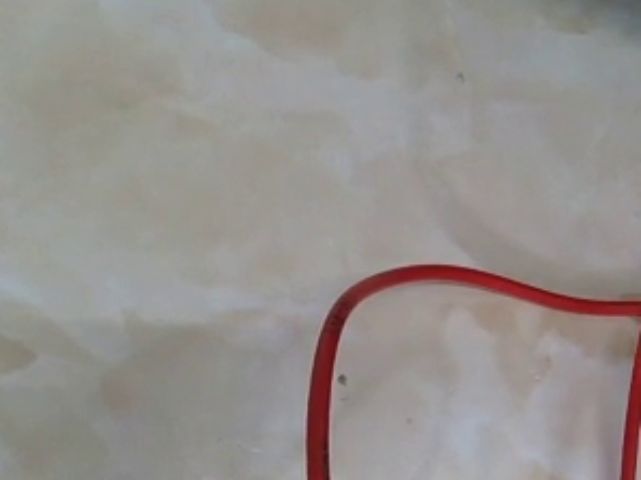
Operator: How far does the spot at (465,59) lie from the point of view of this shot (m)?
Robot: 0.192 meters
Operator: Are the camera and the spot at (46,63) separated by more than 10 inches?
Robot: No
